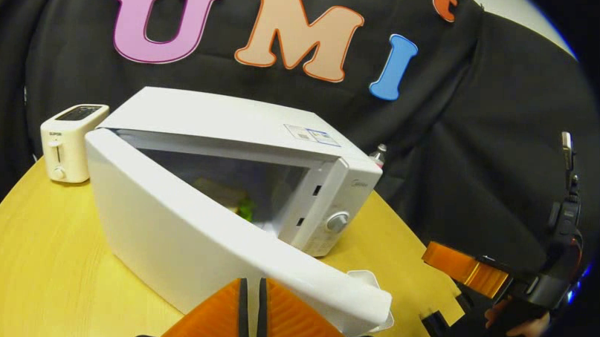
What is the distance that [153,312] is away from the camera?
229mm

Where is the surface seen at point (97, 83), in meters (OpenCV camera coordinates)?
(-0.581, -0.312, 0.474)

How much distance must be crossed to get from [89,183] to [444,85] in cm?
126.7

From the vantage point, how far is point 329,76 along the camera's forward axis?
2.259ft

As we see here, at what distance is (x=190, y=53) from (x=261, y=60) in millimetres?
201

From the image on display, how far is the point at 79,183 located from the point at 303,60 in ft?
2.342

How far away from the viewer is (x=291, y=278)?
0.134 m

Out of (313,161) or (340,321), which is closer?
(340,321)

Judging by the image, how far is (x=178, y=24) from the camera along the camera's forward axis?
47.9cm

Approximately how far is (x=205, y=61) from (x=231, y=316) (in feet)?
2.228

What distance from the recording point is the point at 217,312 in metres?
0.091

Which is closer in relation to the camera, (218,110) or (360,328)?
(360,328)

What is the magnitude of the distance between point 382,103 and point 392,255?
1.885ft

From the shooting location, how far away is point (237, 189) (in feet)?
1.587

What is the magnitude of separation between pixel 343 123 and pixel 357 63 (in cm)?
24.2

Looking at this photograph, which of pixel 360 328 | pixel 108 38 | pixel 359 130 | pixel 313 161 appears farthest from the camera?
pixel 359 130

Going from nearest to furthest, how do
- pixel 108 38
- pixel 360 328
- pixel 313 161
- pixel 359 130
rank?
pixel 360 328, pixel 313 161, pixel 108 38, pixel 359 130

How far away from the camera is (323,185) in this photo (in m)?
0.375

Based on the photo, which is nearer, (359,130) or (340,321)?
(340,321)

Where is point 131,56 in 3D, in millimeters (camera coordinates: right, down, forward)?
(-460, -388, 484)

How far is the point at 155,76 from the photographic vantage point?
21.54 inches

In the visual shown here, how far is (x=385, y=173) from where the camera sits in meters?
0.999

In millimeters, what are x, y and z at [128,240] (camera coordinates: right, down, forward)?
(-201, 97, 216)
